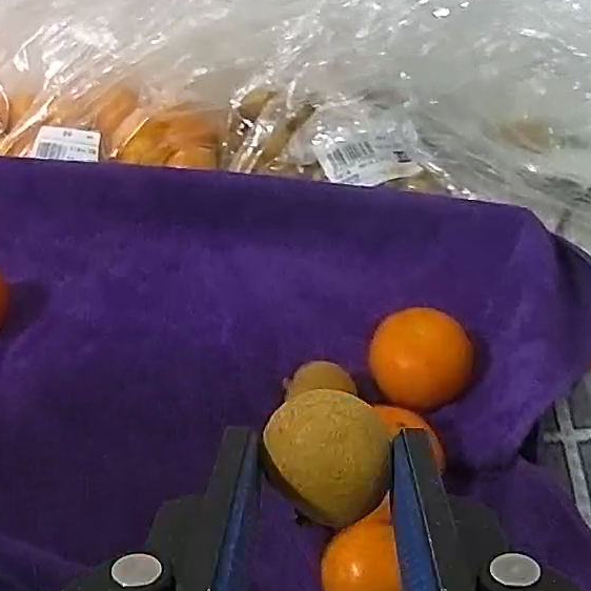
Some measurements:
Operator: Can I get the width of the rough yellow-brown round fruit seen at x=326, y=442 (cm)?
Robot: ~2.5 centimeters
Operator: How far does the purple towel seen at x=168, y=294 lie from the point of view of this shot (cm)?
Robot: ~29.9 centimeters
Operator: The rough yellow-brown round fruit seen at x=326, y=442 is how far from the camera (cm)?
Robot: ~11.2 centimeters
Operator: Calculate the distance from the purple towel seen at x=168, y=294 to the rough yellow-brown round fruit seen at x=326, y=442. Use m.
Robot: ~0.202 meters
